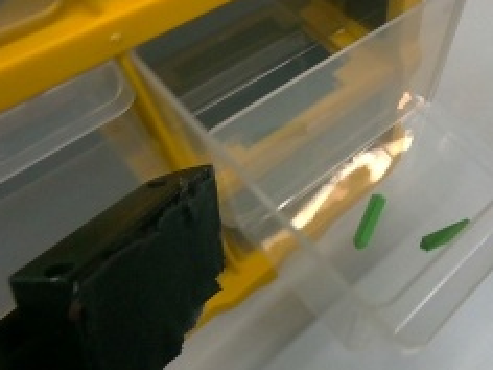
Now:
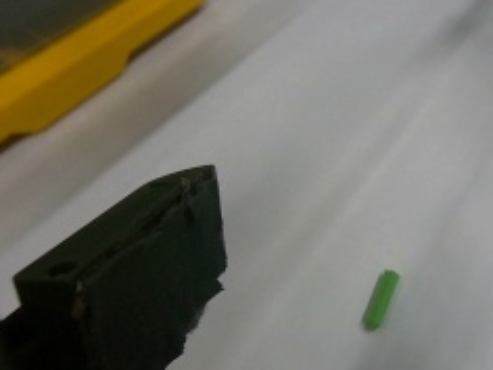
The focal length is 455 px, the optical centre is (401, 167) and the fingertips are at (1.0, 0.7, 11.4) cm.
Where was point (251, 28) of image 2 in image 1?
[418, 196]
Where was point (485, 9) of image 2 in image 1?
out of view
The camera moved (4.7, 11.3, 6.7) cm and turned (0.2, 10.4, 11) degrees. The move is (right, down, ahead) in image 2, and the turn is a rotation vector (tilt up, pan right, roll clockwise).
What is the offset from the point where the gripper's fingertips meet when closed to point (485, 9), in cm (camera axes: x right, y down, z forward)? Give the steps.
In image 1: out of view, so can't triangulate
Depth by eye ≈ 31.9 cm
Right of the camera = (x - centre x) × depth / focal length = (485 - 401) × 31.9 / 455 = 5.9 cm
Down from the camera = (y - centre y) × depth / focal length = (9 - 167) × 31.9 / 455 = -11.1 cm
Offset = (right, down, depth) - fingertips = (5.9, -11.1, 31.9) - (1.0, 0.7, 11.4) = (4.9, -11.8, 20.5) cm
Between the fingers? no
